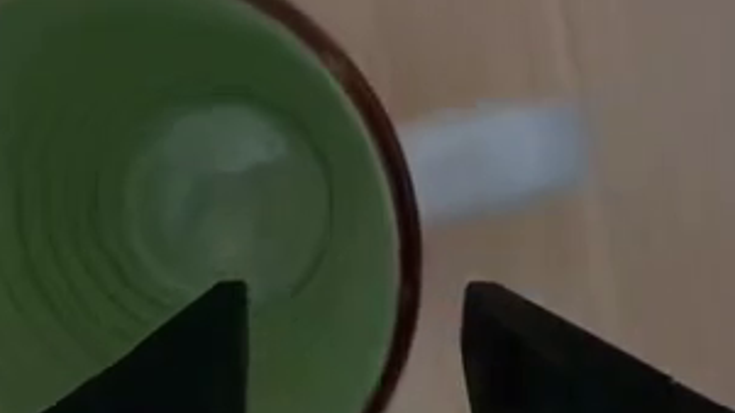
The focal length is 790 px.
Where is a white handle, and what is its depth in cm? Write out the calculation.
Location: (494, 155)
Edge pixels: (486, 105), (506, 208)
Size in pixels = sqrt((506 - 486)**2 + (208 - 105)**2) = 105 px
True size ~ 2.9 cm
Depth = focal length * true size / size in pixels = 790 * 2.9 / 105 = 21.8 cm
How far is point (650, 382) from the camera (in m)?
0.075
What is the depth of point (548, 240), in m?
0.217
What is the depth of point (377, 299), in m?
0.116
